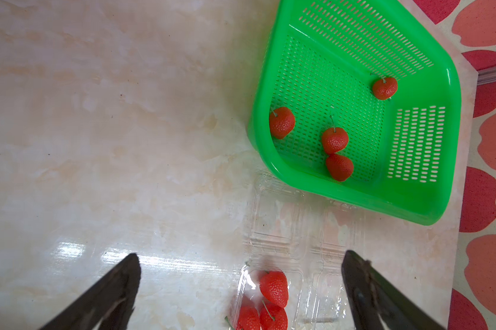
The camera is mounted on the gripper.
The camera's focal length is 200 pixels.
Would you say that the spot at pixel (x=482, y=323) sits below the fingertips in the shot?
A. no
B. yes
B
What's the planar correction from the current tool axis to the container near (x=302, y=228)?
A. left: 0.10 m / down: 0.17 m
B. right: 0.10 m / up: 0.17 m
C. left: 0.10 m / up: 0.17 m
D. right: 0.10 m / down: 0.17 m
D
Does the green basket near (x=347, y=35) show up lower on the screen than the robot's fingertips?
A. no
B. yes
A
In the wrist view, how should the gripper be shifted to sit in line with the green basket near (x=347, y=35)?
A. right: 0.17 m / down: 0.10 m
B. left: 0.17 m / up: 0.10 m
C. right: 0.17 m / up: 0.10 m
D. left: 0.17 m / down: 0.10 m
C
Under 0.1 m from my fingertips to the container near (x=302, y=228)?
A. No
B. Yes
A
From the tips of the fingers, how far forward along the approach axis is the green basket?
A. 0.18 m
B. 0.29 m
B
